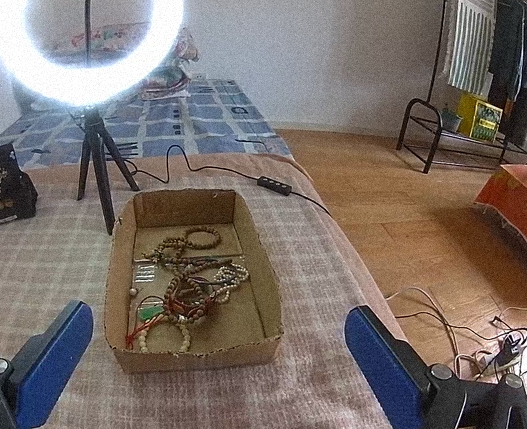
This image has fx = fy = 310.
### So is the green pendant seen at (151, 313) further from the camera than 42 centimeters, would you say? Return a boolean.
False

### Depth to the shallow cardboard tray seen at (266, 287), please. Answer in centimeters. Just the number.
34.6

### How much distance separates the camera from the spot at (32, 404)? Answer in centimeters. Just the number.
5.1

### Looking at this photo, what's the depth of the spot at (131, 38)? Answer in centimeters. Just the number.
94.5

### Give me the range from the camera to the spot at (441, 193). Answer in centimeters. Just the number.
146.6

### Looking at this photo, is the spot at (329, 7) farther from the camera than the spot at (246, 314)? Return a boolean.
True

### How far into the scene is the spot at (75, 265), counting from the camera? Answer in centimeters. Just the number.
37.2

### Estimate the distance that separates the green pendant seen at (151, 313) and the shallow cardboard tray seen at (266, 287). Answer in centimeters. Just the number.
13.7

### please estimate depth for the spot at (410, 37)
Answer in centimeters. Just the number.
165.1

